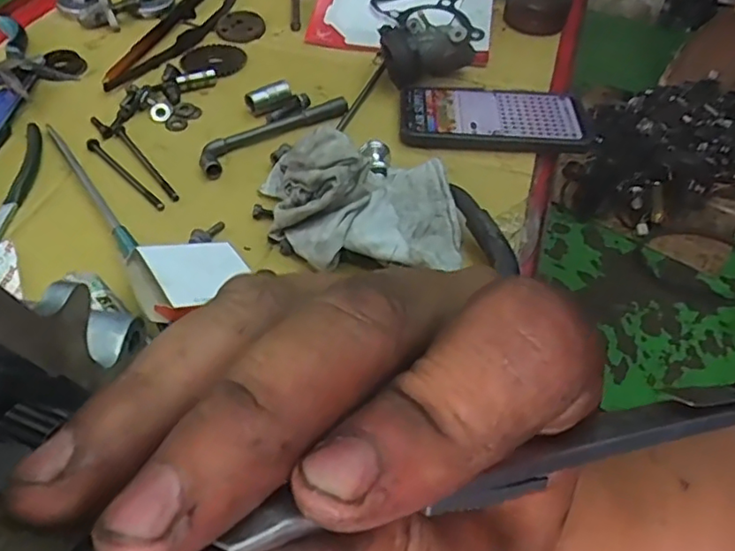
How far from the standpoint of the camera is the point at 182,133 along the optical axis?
528 millimetres

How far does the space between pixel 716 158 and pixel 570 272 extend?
0.665m

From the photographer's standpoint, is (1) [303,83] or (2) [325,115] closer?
(2) [325,115]

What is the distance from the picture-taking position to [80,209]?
0.449 meters

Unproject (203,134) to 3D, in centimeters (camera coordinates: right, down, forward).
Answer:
(-14.4, -12.4, 53.2)

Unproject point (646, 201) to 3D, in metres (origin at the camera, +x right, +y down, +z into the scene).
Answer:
(0.716, -0.190, 1.553)

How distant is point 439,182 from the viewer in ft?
1.458

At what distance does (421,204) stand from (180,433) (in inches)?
14.23

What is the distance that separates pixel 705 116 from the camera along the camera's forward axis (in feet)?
6.284

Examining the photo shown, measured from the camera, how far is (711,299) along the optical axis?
1403 millimetres

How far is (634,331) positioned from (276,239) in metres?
1.087

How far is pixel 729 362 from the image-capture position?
1256 millimetres

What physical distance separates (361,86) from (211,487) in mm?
561

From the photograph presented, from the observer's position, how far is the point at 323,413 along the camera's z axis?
0.091 m

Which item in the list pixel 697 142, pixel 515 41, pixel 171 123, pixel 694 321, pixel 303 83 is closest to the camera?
pixel 171 123

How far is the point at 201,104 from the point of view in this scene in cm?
55.5

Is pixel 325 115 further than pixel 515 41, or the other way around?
pixel 515 41

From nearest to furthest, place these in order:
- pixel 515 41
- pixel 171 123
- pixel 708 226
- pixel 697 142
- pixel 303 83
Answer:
pixel 171 123
pixel 303 83
pixel 515 41
pixel 708 226
pixel 697 142

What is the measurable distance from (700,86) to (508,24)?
1.696 metres

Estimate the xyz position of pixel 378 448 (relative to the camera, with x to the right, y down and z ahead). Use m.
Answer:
(0.002, 0.025, 0.089)

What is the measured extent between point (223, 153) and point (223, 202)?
6.0 centimetres

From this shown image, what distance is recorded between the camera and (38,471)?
8.4 centimetres

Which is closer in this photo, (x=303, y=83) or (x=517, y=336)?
(x=517, y=336)
